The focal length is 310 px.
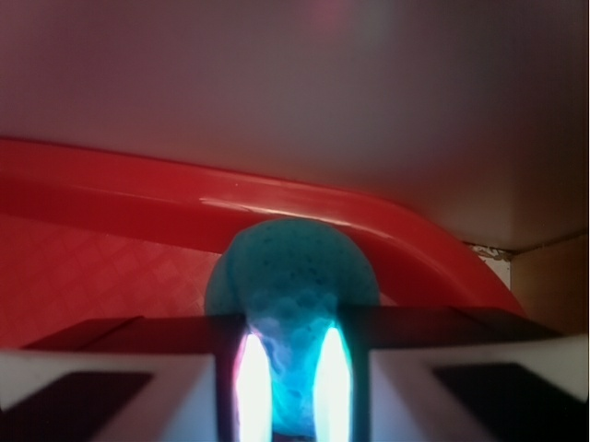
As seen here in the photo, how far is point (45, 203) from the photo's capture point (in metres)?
0.080

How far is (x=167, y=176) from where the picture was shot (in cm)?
7.5

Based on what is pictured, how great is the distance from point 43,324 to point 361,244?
0.088 m

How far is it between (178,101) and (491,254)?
0.317 ft

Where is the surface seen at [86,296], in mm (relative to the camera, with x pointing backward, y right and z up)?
(-80, -53, -19)

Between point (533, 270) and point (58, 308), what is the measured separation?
133 mm

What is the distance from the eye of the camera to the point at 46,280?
0.081 m

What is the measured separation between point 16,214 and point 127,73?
6.3 cm

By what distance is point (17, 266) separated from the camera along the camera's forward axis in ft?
0.269

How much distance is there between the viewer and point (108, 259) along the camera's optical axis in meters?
0.083

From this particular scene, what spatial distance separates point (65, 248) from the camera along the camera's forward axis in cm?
8.4

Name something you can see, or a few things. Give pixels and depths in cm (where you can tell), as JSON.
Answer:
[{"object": "pale wall", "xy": [295, 84], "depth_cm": 5.2}, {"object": "blue ball", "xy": [292, 276]}]

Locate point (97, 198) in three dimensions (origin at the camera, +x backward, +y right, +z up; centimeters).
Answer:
(-7.6, -4.7, 0.7)

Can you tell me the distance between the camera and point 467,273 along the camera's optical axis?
7.0 cm

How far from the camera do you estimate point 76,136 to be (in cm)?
7.5
